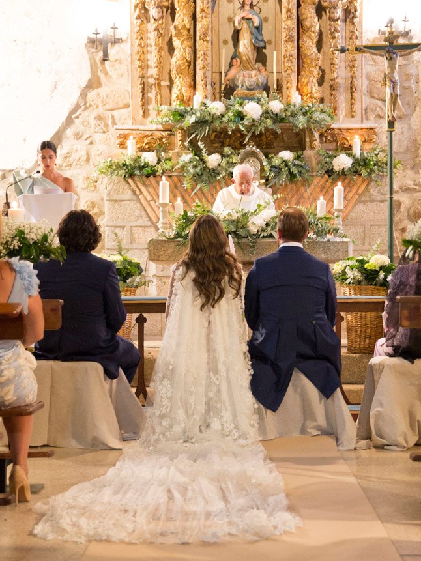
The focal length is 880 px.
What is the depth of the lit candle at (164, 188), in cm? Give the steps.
Edges: (164, 176), (163, 203)
Physical span ≈ 22.4 cm
Span in the image = √((164 - 163)² + (203 - 176)²) = 27 px
Depth = focal length · physical span / span in the image = 880 · 22.4 / 27 = 730.1 cm
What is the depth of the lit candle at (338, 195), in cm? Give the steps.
Edges: (339, 182), (339, 212)
Physical span ≈ 25.3 cm
Span in the image = 212 - 182 = 30 px
Depth = focal length · physical span / span in the image = 880 · 25.3 / 30 = 742.1 cm
